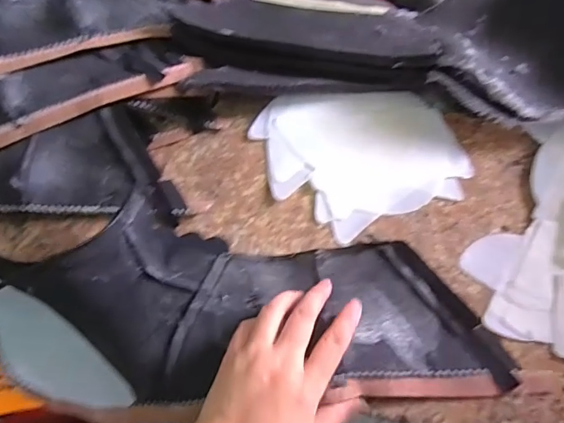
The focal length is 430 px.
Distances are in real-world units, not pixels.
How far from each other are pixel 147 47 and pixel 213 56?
70 mm

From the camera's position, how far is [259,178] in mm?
421

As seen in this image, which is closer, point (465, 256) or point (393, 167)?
point (465, 256)

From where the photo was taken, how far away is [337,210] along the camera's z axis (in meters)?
0.403

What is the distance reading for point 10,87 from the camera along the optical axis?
1.339ft

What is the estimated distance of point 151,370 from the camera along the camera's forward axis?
1.193ft

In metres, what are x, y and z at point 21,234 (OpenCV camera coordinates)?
(-0.242, 0.020, 0.412)

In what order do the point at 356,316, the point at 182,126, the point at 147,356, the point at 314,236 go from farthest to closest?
1. the point at 182,126
2. the point at 314,236
3. the point at 147,356
4. the point at 356,316

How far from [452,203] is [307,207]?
0.451 ft

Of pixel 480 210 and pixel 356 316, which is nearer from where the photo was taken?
pixel 356 316

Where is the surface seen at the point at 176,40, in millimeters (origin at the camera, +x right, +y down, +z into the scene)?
(-114, -186, 460)

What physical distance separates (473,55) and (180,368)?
0.378 meters

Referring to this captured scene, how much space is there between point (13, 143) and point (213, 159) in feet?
0.623

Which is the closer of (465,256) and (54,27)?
(465,256)

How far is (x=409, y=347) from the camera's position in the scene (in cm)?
34.4

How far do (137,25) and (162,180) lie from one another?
176mm

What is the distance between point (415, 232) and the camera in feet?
1.281

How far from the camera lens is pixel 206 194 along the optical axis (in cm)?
41.7

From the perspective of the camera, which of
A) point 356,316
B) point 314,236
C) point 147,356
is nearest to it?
point 356,316

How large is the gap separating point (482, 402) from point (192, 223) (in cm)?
28.2

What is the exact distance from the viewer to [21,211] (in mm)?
408

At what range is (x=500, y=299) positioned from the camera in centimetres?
36.4

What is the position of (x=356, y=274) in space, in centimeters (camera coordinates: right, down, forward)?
(6.5, 5.4, 37.6)
